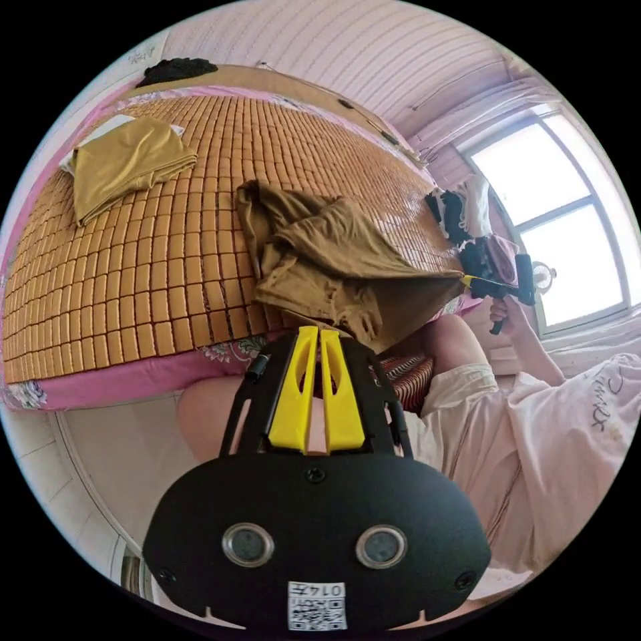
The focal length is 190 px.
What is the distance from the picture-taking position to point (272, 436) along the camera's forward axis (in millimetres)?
60

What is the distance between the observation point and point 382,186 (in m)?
0.493

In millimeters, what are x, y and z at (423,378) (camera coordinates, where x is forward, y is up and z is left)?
(392, -121, -232)

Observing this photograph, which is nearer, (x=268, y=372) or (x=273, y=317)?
(x=268, y=372)

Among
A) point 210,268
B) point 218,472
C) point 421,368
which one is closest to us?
point 218,472

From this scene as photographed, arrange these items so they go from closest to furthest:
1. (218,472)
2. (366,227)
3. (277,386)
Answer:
(218,472) < (277,386) < (366,227)

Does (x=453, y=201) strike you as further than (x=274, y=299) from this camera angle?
Yes

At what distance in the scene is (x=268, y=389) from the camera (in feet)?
0.250

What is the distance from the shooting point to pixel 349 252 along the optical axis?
295mm

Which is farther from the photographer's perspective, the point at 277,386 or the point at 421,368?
the point at 421,368

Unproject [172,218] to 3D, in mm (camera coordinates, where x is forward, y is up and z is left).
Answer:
(178, 146, 204)

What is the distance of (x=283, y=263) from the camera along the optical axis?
23.7 cm

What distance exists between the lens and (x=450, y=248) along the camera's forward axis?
0.706m

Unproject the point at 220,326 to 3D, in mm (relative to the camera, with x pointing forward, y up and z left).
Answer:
(200, 0, 120)

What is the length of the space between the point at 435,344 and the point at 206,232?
0.563 m

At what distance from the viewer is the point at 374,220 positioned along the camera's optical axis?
405 millimetres

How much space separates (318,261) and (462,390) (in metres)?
0.362

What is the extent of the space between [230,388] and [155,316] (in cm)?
12.2

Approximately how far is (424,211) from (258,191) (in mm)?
730

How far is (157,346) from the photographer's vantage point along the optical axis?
0.157m

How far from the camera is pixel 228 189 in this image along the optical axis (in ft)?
0.734

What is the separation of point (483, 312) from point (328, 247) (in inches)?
67.41
